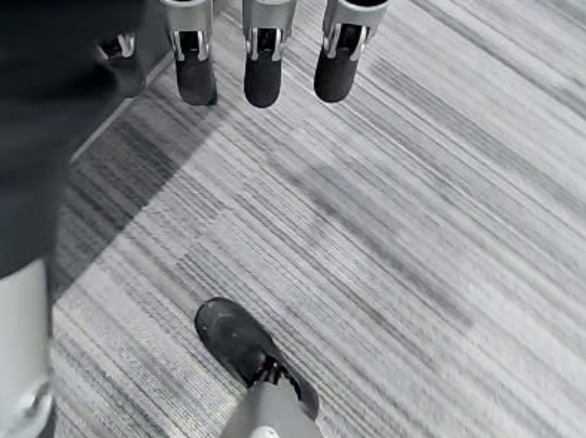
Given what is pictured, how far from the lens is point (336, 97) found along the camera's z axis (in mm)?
189

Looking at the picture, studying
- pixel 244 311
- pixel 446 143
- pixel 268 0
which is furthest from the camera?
pixel 446 143

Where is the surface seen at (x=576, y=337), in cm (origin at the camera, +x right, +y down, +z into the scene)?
(33.6, 14.1, 62.4)

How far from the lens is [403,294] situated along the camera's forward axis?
61.3cm

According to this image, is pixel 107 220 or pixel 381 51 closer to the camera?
pixel 107 220

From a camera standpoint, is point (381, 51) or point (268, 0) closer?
point (268, 0)

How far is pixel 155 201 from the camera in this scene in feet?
1.994

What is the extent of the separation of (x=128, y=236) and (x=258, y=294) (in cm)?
18.6

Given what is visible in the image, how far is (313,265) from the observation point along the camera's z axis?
61.0cm

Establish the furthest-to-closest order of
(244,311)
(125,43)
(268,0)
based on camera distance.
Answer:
(244,311)
(268,0)
(125,43)

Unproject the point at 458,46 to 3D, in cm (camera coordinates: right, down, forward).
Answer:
(23.0, -24.4, 68.2)

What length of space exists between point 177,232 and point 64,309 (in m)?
0.174

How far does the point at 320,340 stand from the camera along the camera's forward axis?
1.949 feet

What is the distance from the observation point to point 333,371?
58.9 cm

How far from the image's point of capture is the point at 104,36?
60 millimetres

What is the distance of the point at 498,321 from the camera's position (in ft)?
2.029

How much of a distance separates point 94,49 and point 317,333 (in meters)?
0.564

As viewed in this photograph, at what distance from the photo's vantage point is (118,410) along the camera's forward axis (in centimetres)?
56.1

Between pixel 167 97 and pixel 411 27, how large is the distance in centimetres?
36.4

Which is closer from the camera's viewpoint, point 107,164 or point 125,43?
point 125,43

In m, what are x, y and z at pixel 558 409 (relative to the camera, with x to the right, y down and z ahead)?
(0.305, 0.221, 0.607)

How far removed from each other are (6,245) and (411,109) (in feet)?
2.135

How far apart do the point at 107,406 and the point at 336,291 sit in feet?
1.032
